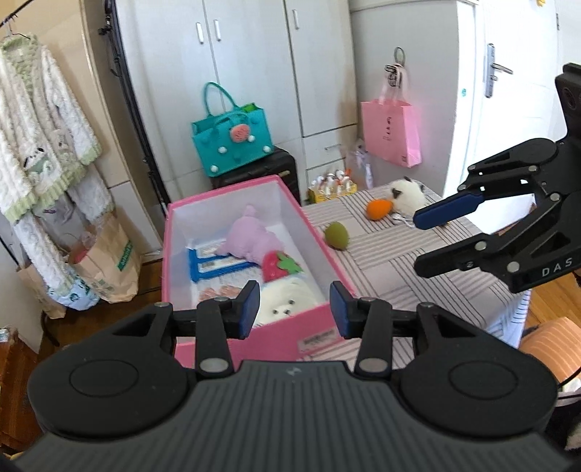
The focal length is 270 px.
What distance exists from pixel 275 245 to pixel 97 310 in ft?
4.271

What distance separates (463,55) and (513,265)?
2.926 feet

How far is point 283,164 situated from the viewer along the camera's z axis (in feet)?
3.489

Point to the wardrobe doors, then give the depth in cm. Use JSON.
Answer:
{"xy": [254, 65], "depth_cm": 98.3}

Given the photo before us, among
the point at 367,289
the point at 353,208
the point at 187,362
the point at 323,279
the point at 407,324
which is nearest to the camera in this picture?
the point at 407,324

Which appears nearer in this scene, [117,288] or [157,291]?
[117,288]

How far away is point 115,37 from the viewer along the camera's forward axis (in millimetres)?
700

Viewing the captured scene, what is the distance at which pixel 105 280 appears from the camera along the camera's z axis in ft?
2.938

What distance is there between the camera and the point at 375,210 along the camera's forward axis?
49.0 cm

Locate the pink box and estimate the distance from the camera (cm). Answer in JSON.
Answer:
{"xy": [232, 189], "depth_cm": 45.1}

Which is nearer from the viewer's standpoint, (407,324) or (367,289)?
(407,324)

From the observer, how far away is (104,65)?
0.829 metres

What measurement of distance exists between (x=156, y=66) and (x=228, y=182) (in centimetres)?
55.4

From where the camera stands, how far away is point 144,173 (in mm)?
1230

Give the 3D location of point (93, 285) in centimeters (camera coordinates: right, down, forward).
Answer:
(-82.0, 25.1, 88.2)

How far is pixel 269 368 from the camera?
0.180 feet

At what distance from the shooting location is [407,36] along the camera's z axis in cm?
79.0

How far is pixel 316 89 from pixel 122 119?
3.068ft

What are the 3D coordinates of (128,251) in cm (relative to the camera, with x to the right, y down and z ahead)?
(-72.9, 11.9, 104.8)
